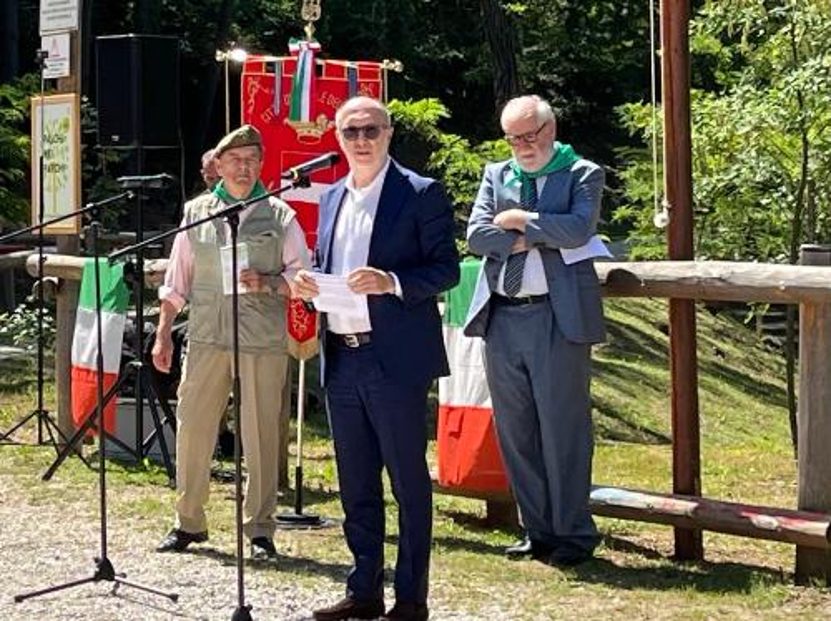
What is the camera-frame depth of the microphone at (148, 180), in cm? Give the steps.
Edges: (117, 182), (174, 178)
Physical size across the line of sight ~ 28.3 cm
Size in the image = sqrt((174 - 117)**2 + (182 - 178)**2) = 57 px
Focal length ~ 1560 px
Distance = focal length * physical size / size in the image = 1560 * 28.3 / 57 = 774.5 cm
